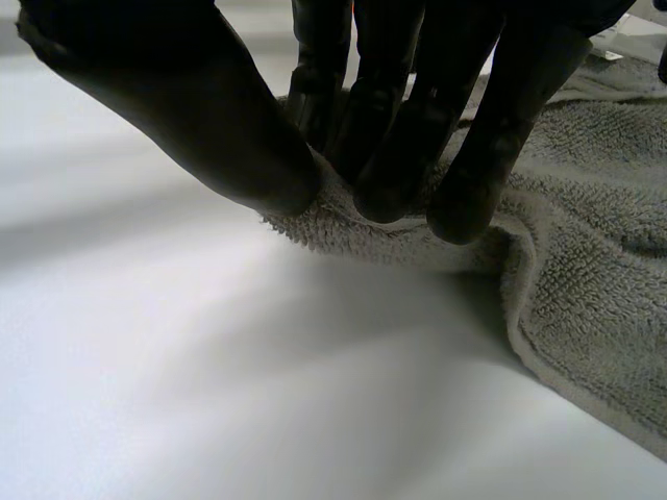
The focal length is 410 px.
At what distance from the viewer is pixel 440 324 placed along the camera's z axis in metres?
0.168

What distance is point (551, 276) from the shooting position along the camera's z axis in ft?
0.509

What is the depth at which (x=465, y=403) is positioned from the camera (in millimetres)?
150

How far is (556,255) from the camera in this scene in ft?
0.514

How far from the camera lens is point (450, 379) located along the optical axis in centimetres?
15.5
